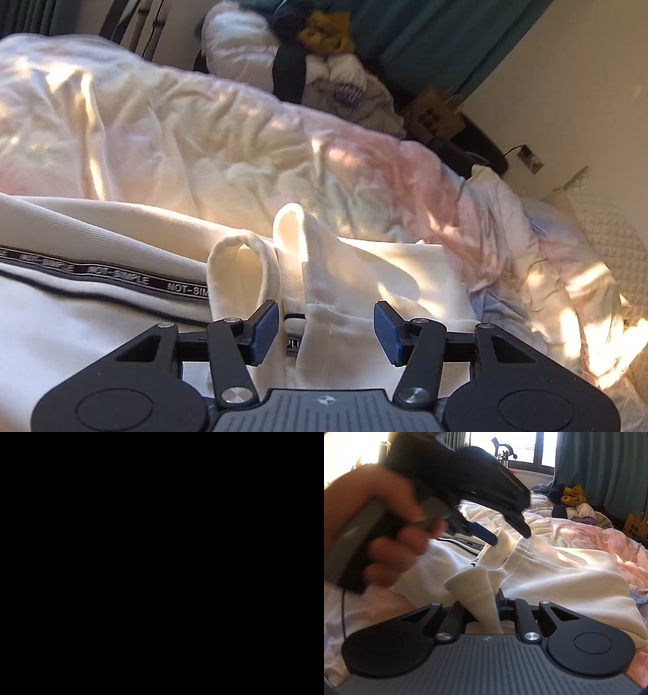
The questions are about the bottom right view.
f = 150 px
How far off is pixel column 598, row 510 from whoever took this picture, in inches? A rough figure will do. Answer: 41 inches
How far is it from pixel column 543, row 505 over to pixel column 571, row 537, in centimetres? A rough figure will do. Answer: 74 centimetres
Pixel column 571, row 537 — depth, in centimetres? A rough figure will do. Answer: 44 centimetres
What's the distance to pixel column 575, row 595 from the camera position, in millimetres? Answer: 170 millimetres
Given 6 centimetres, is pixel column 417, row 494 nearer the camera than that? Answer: no
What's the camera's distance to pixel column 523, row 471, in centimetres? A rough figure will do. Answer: 142 centimetres
